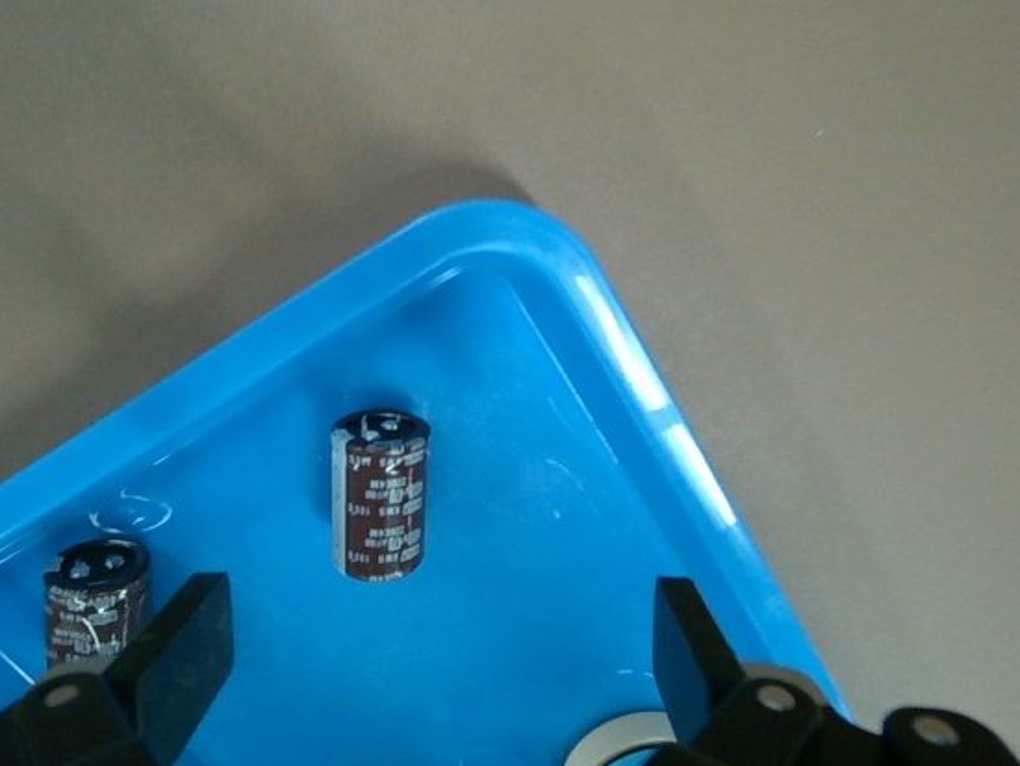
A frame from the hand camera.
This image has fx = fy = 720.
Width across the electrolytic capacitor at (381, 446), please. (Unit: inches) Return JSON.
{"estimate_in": 1.1}
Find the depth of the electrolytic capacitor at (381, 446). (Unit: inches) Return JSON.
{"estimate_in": 8.2}
